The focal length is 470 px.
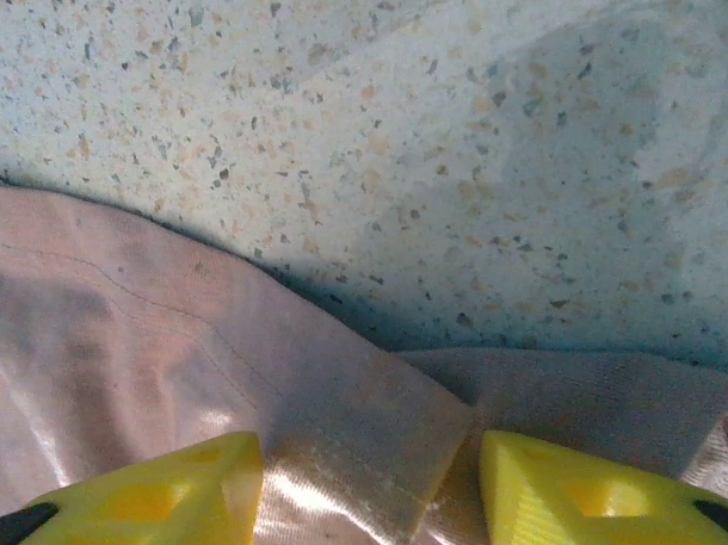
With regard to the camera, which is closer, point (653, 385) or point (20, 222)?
point (653, 385)

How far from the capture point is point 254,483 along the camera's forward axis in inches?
3.48

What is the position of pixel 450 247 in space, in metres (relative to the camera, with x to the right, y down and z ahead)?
(0.018, -0.005, 0.097)

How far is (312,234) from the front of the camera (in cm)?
10.8

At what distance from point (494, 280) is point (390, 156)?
0.109ft

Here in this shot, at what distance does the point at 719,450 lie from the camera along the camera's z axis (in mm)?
79

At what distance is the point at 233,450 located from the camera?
0.080m

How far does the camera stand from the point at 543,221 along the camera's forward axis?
89 mm

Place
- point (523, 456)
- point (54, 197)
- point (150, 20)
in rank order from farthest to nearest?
point (54, 197)
point (150, 20)
point (523, 456)

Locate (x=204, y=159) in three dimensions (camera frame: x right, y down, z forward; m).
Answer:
(-0.038, -0.027, 0.111)

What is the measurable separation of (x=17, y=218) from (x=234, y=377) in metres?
0.090

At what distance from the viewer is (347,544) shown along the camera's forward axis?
0.102m

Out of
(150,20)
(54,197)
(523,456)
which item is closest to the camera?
(523,456)

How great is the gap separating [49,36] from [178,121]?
0.041 m

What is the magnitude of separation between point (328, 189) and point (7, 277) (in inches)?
4.64

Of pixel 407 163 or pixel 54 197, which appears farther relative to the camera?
pixel 54 197

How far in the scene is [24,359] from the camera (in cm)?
13.5

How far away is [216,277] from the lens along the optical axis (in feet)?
0.388

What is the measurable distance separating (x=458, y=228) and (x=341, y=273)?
2.9 centimetres

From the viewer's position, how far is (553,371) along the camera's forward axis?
3.51 inches

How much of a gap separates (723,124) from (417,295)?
2.41 inches

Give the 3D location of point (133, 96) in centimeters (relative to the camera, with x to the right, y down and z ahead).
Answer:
(-5.6, -4.3, 11.2)

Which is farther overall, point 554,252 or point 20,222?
point 20,222
